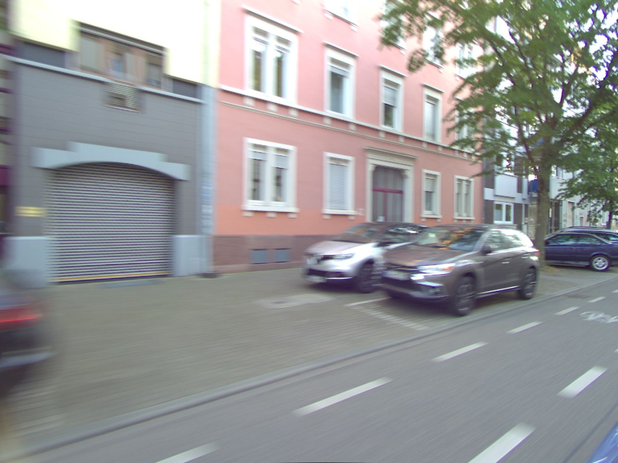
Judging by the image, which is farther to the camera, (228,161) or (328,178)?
(328,178)

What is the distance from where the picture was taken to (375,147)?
47.7ft

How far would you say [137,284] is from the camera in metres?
8.96

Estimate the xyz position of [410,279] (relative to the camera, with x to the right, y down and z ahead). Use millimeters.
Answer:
(1807, 822, 6744)

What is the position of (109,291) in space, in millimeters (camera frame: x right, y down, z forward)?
(-4127, 1183, 8132)

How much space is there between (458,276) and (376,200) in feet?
29.4

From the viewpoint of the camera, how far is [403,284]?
269 inches

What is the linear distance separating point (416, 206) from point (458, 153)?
4.19 m

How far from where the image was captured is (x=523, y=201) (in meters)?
23.1

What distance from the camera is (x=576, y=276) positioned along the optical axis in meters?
11.9

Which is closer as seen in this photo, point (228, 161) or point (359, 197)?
point (228, 161)

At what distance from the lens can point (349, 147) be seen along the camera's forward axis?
1393 cm

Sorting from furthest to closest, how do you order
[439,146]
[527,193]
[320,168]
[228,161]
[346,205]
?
[527,193] > [439,146] > [346,205] > [320,168] > [228,161]

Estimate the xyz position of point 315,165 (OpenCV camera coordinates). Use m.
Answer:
(0.23, -2.15, 12.95)

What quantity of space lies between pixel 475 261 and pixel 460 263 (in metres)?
0.41

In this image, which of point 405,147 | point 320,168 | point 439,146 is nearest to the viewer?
point 320,168

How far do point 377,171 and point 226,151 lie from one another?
28.7 feet

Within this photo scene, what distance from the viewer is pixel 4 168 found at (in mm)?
8468

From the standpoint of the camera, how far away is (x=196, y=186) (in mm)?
10505

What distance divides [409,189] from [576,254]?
263 inches

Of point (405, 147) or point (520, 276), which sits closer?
point (520, 276)

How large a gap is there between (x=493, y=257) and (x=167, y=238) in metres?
8.03

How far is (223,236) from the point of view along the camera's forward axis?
1090 centimetres
